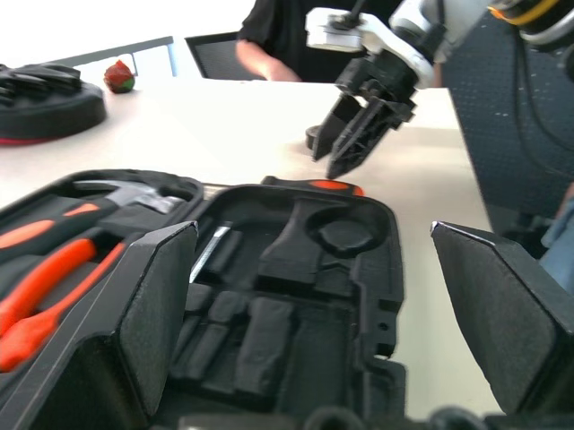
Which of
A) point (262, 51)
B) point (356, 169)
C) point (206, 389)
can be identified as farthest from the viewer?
point (262, 51)

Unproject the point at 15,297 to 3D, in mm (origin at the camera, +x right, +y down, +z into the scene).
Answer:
(-149, 45, 192)

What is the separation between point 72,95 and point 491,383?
2.022 ft

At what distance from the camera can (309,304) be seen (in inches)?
8.15

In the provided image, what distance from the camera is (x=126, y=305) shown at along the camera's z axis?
0.061 meters

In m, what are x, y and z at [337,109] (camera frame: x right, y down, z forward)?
(0.051, -0.106, 0.352)

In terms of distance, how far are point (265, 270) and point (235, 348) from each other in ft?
0.180

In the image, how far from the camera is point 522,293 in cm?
6.5

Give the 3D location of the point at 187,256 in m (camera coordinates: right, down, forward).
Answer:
(-0.027, 0.011, 0.096)

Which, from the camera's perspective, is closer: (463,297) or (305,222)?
(463,297)

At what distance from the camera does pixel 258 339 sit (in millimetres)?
169

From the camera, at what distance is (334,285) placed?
0.211m

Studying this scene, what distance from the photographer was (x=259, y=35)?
92.6 centimetres

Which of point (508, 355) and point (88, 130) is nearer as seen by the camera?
point (508, 355)

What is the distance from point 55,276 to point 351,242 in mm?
188

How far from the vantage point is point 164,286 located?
3.01 inches

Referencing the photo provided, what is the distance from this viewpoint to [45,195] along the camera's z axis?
0.297 metres

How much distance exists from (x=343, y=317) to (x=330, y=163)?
0.167m

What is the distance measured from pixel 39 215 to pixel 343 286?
237mm

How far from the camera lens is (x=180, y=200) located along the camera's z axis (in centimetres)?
28.1

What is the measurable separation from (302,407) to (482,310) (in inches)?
4.29

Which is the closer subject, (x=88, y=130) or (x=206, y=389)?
(x=206, y=389)

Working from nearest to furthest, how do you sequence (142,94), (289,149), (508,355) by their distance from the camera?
(508,355)
(289,149)
(142,94)
